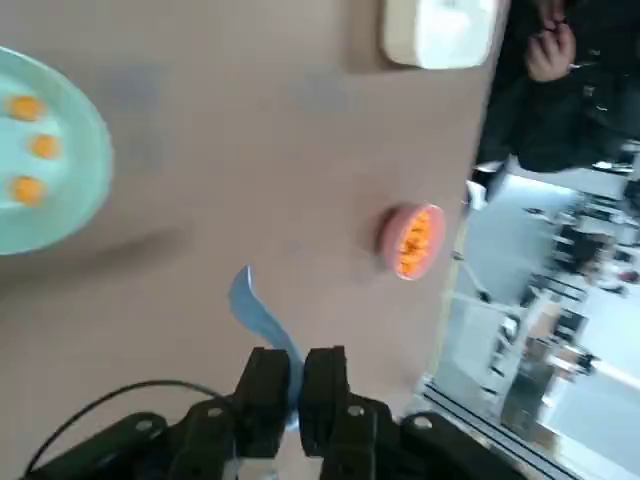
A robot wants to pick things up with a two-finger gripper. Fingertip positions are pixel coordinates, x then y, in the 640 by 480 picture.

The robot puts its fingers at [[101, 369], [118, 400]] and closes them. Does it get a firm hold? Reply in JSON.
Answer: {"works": false, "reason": "misses"}

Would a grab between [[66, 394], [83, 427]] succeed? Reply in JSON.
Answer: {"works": true}

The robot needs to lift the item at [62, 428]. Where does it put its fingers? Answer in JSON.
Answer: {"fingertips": [[61, 406], [75, 425]]}

